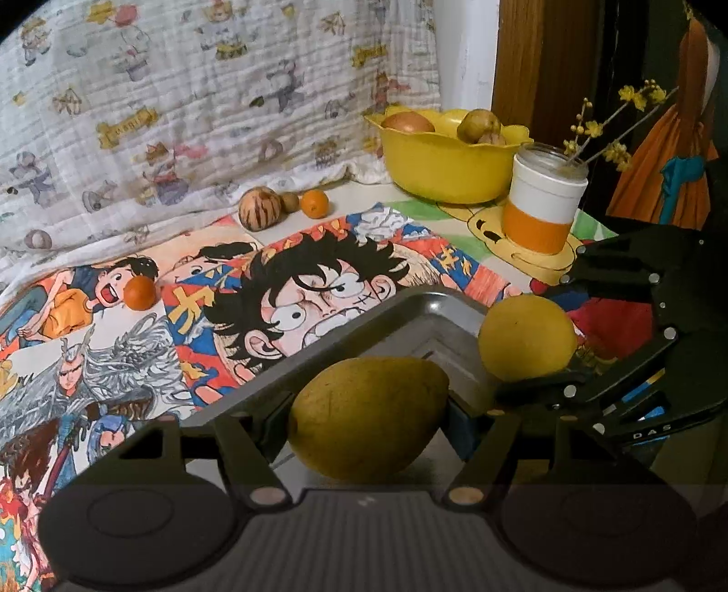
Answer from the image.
### How wide is the pear at <367, 416>, so I know how far to open the claw, in m? Roughly is fine. Format: JSON
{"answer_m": 0.06}

### Say which is nearer to the lens: the pear at <367, 416> or the yellow bowl. Format: JSON
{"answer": "pear"}

